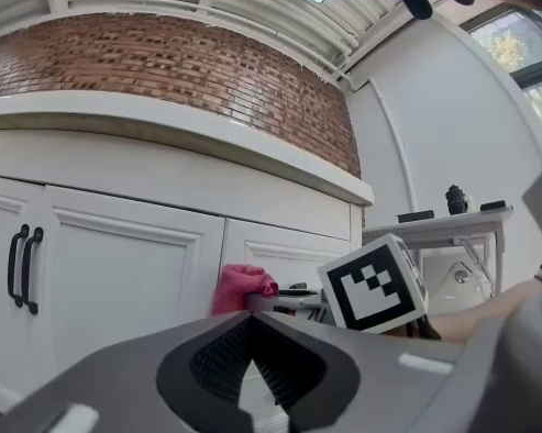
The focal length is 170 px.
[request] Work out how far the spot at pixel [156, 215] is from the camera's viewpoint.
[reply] 7.8 inches
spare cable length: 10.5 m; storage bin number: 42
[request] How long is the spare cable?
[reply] 10.5 m
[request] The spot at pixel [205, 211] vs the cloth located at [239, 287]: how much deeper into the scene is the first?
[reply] 1.5 inches
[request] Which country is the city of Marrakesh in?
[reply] Morocco
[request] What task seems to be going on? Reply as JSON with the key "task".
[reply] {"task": "handling a pink cloth with a gripper"}
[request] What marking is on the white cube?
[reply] A black-and-white square fiducial marker
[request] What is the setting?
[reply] It is an indoor room with white cabinets and a brick wall above them.
